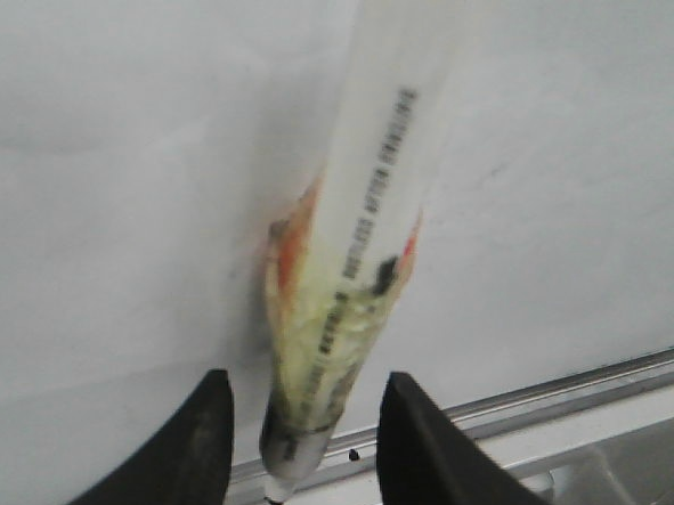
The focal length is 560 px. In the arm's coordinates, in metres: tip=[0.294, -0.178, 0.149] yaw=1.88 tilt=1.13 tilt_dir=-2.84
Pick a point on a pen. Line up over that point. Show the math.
Pen: at (372, 228)
Where the gripper would land: (307, 410)
Gap right in the picture: about 0.006 m
Gap up in the picture: about -0.002 m
Picture right, in the arm's axes = (cos(yaw), sin(yaw)) = (cos(1.88), sin(1.88)) = (-0.304, 0.953)
Picture up, in the arm's axes = (-sin(yaw), cos(yaw)) = (-0.953, -0.304)
Move = gap right * picture right + gap up * picture up = 0.006 * (-0.304, 0.953) + (-0.002) * (-0.953, -0.304) = (0.000, 0.006) m
Goal = tip + move = (0.294, -0.178) + (0.000, 0.006) = (0.294, -0.172) m
Distance to move = sqrt(0.000^2 + 0.006^2) = 0.006 m
Lined up to begin with (within 0.02 m)? 0.006 < 0.02, so yes
